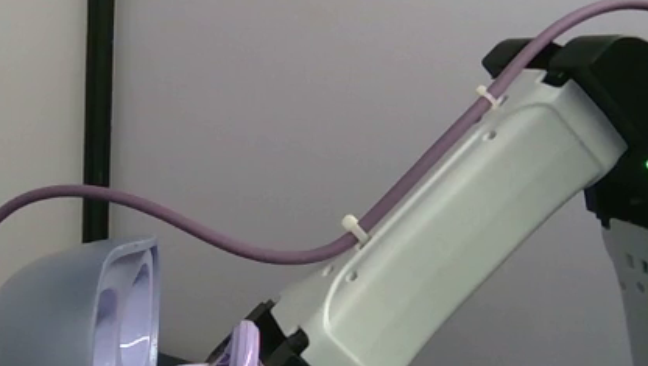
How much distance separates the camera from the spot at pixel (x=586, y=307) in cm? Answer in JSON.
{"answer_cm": 73.9}
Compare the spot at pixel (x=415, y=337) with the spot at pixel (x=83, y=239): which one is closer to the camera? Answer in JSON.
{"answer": "spot at pixel (x=415, y=337)"}
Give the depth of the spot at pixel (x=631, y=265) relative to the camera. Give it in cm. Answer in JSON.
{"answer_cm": 38.9}
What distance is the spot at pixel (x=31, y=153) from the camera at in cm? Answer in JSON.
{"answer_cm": 85.1}
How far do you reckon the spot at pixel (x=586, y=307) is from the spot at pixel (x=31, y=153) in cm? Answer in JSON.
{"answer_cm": 67.7}
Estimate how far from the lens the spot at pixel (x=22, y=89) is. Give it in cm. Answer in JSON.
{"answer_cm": 81.8}
